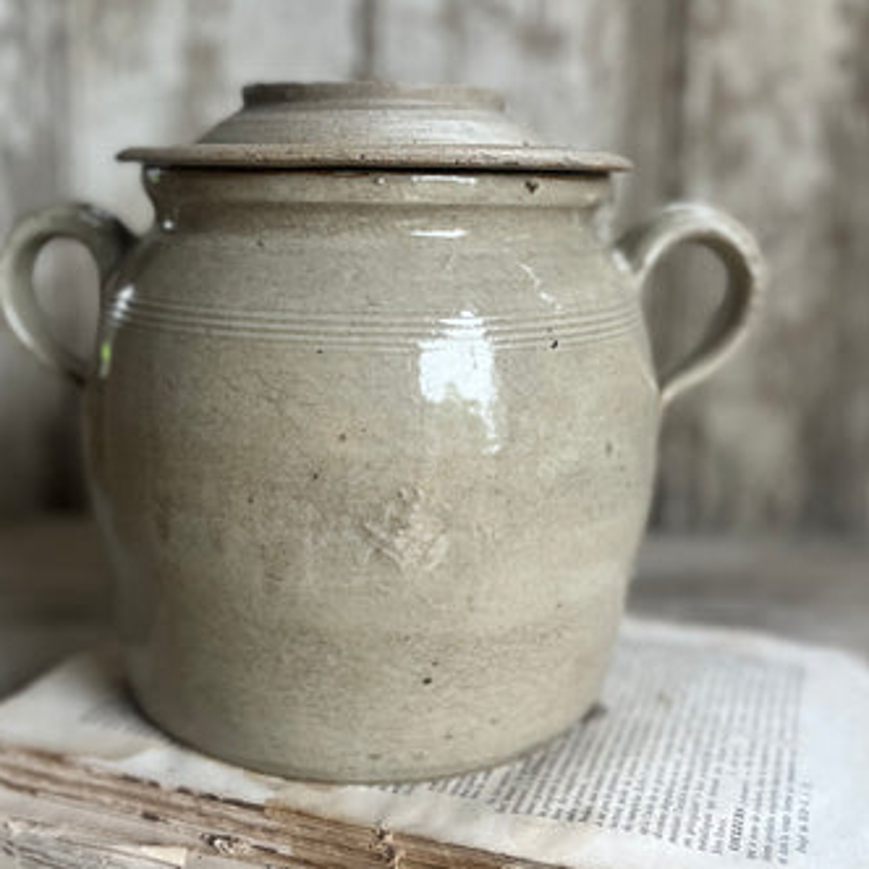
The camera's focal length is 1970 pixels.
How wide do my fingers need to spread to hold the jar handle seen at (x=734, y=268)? 1.8 inches.
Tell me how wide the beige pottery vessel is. 9.1 inches.
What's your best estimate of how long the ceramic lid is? 6.7 inches.
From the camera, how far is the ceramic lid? 26.1 inches.
